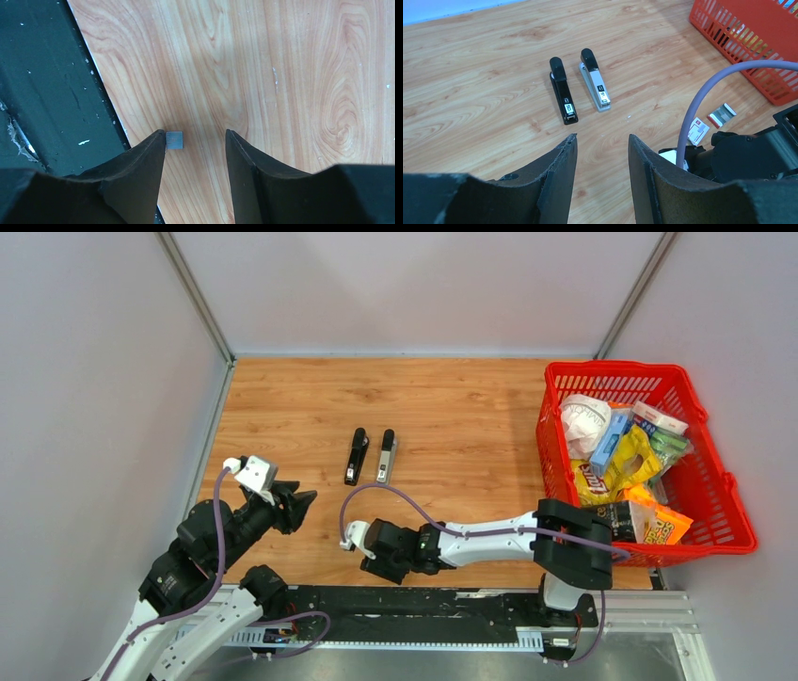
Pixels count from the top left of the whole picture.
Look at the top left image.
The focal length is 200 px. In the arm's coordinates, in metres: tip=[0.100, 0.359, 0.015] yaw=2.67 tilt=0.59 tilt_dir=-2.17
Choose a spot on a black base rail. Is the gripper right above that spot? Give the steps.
Black base rail: at (46, 93)
Going straight down, the gripper lands at: (187, 132)
Offset right in the image ≈ -0.095 m
Offset up in the image ≈ 0.035 m
Image right, in the arm's axes = (cos(yaw), sin(yaw)) = (cos(2.67), sin(2.67)) = (-0.891, 0.454)
Image up, in the arm's axes = (-sin(yaw), cos(yaw)) = (-0.454, -0.891)
Move = offset right * image right + offset up * image up = -0.095 * (-0.891, 0.454) + 0.035 * (-0.454, -0.891) = (0.069, -0.074) m
Goal = tip + move = (0.100, 0.359) + (0.069, -0.074) = (0.169, 0.285) m
Length of the move = sqrt(0.069^2 + (-0.074)^2) = 0.101 m
Lined up (within 0.02 m)? 0.101 >= 0.02, so no
